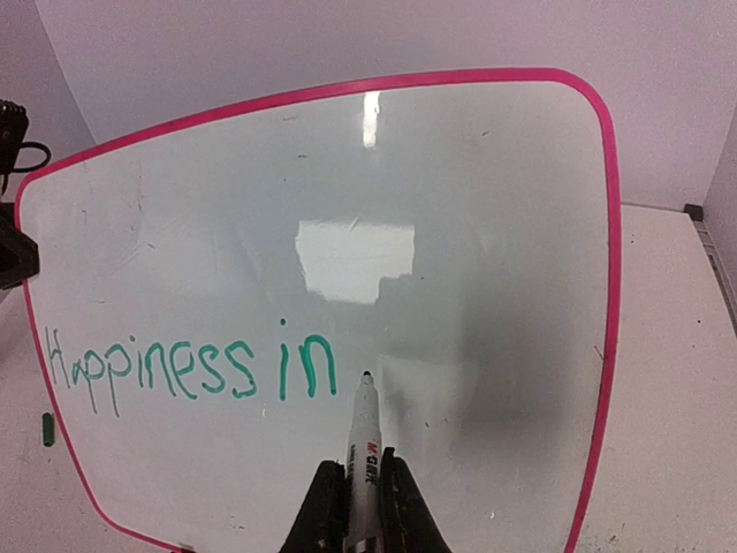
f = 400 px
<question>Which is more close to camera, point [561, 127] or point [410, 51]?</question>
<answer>point [561, 127]</answer>
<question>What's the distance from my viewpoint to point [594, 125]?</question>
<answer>approx. 13.7 cm</answer>
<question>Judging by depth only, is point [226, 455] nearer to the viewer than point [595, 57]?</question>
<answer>yes</answer>
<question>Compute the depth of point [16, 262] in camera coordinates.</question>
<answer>approx. 19.8 cm</answer>
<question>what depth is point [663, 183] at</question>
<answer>approx. 42.8 cm</answer>
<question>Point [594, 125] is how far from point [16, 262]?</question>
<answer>approx. 33.8 cm</answer>
